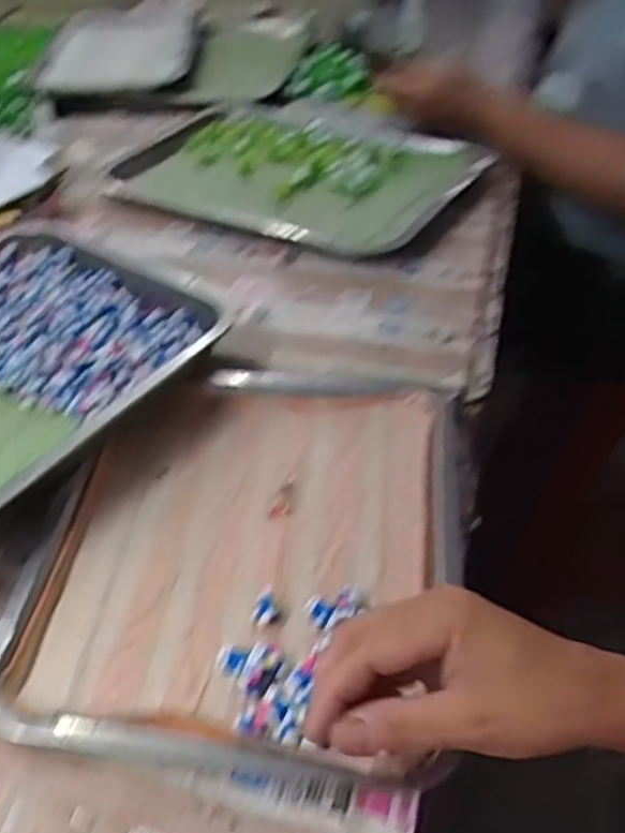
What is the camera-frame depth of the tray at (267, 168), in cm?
83.0
